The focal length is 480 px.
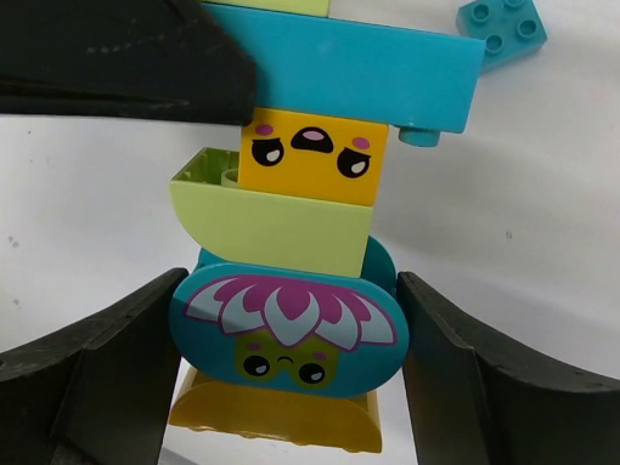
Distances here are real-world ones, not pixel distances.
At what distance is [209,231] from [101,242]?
216 mm

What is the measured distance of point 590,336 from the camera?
0.789 ft

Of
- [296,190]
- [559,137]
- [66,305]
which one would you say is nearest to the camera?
[296,190]

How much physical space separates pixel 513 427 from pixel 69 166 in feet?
1.002

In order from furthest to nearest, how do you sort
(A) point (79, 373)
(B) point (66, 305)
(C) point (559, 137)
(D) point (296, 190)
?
1. (B) point (66, 305)
2. (C) point (559, 137)
3. (D) point (296, 190)
4. (A) point (79, 373)

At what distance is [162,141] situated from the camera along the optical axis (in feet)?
0.935

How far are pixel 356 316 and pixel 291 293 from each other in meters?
0.017

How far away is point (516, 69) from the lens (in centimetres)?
24.0

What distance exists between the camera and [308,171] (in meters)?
0.103

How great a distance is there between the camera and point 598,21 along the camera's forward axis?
23.0 cm

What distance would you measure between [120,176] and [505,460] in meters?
0.277

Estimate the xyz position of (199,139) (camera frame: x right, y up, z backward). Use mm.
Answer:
(-65, 55, -280)

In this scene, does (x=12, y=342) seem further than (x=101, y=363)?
Yes

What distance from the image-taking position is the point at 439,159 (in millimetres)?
251

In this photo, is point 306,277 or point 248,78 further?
point 306,277

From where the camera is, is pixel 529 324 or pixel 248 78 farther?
pixel 529 324

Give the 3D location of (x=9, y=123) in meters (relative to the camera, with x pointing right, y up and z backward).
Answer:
(-0.198, 0.072, -0.308)

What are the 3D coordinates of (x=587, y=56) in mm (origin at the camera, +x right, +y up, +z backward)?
(138, 87, -232)

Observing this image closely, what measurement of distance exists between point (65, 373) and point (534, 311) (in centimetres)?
23.1

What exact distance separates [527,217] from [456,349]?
0.180 meters

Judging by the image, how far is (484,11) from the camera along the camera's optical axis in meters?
0.225

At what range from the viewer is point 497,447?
0.068 metres

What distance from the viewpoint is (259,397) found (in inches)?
5.25
